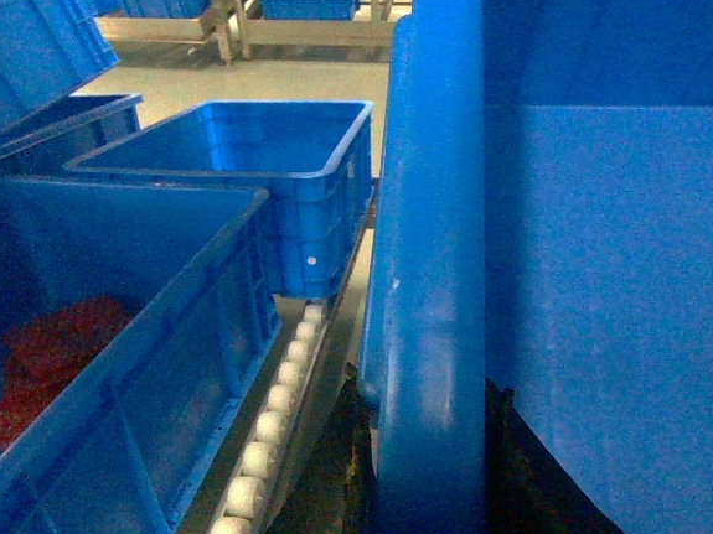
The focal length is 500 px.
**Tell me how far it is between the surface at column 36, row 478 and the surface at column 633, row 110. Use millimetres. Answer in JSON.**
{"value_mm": 371}

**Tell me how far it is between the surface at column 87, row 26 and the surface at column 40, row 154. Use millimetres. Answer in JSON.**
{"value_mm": 276}

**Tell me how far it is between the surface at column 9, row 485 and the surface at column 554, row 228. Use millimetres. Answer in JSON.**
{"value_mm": 283}

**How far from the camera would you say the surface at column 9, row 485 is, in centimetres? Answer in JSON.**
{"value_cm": 22.0}

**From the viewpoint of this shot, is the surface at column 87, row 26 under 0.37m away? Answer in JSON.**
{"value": false}

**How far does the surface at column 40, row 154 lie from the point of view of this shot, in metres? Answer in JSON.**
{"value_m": 0.746}

